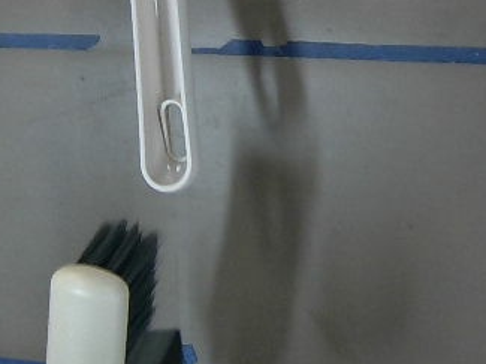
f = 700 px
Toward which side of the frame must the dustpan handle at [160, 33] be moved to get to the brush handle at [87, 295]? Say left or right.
Left
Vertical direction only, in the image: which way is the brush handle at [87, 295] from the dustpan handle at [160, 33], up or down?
Down
